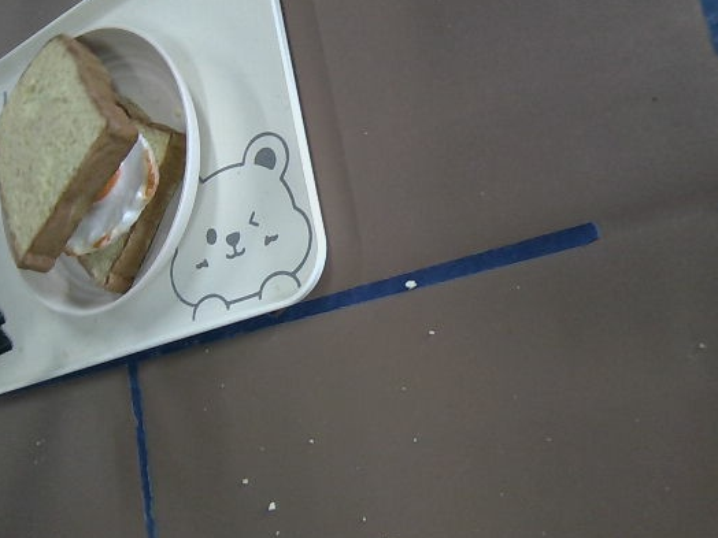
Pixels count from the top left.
<question>Which has the larger depth value, the spot at pixel <34, 201> or the spot at pixel <491, 140>?
A. the spot at pixel <34, 201>
B. the spot at pixel <491, 140></question>
<answer>A.</answer>
<question>What's the distance from my viewpoint to the spot at pixel <681, 260>?
A. 21.8 in
B. 10.8 in</question>
<answer>B.</answer>
<question>Along the viewing direction, how far away is the spot at pixel <125, 470>?
A. 36.4 in
B. 17.7 in
C. 8.6 in</question>
<answer>B.</answer>
<question>I need the actual distance from the spot at pixel <125, 470> to the spot at pixel <491, 140>, not the on-screen one.
A. 25.5 in
B. 3.5 in
C. 13.1 in
D. 6.7 in</question>
<answer>C.</answer>
<question>Tell me the distance from the camera to the spot at pixel <251, 47>.
A. 16.0 in
B. 3.5 in
C. 7.5 in</question>
<answer>A.</answer>
